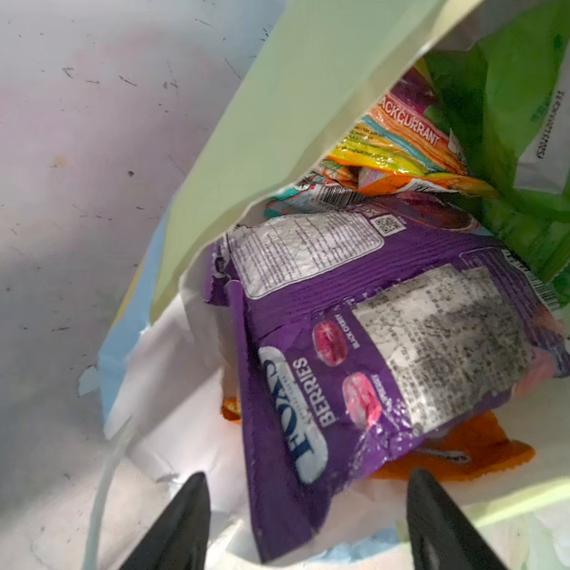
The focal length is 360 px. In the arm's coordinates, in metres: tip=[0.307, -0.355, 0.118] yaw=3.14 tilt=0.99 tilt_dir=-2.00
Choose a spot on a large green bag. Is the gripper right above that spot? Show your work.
Large green bag: pixel (553, 147)
Spot straight below the gripper: (280, 483)
Gap right in the picture ~ 0.093 m
Gap up in the picture ~ 0.113 m
Picture right, in the arm's axes = (cos(yaw), sin(yaw)) = (cos(3.14), sin(3.14)) = (-1.000, 0.002)
Picture up, in the arm's axes = (-sin(yaw), cos(yaw)) = (-0.002, -1.000)
Move = gap right * picture right + gap up * picture up = 0.093 * (-1.000, 0.002) + 0.113 * (-0.002, -1.000) = (-0.093, -0.113) m
New position = tip + move = (0.307, -0.355) + (-0.093, -0.113) = (0.214, -0.468) m
Length of the move = sqrt((-0.093)**2 + (-0.113)**2) = 0.146 m
Lined up (within 0.02 m)? 0.146 >= 0.02, so no
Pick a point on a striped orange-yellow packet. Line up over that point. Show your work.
Striped orange-yellow packet: pixel (398, 147)
Spot straight below the gripper: (280, 483)
Gap right in the picture ~ 0.050 m
Gap up in the picture ~ 0.125 m
Picture right, in the arm's axes = (cos(yaw), sin(yaw)) = (cos(3.14), sin(3.14)) = (-1.000, 0.002)
Picture up, in the arm's axes = (-sin(yaw), cos(yaw)) = (-0.002, -1.000)
Move = gap right * picture right + gap up * picture up = 0.050 * (-1.000, 0.002) + 0.125 * (-0.002, -1.000) = (-0.050, -0.125) m
New position = tip + move = (0.307, -0.355) + (-0.050, -0.125) = (0.257, -0.480) m
Length of the move = sqrt((-0.050)**2 + (-0.125)**2) = 0.135 m
Lined up to begin with (within 0.02 m)? 0.135 >= 0.02, so no
